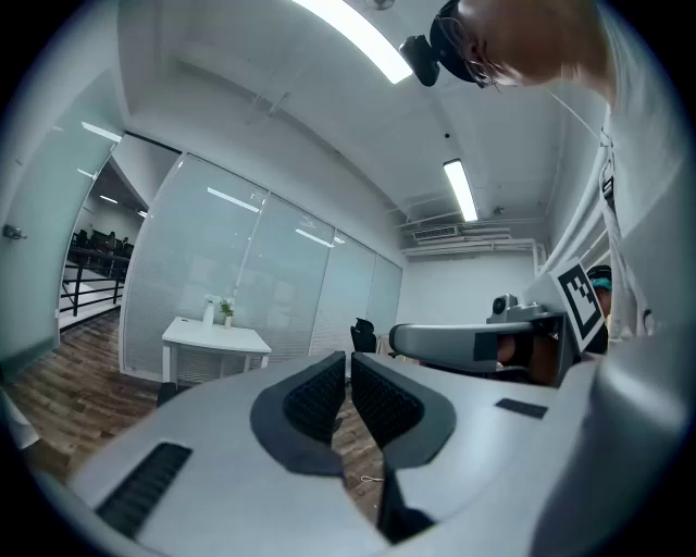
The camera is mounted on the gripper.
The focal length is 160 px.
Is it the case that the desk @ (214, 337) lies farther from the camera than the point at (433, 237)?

no

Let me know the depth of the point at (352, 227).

about 2.64 m

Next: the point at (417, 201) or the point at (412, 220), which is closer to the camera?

the point at (417, 201)

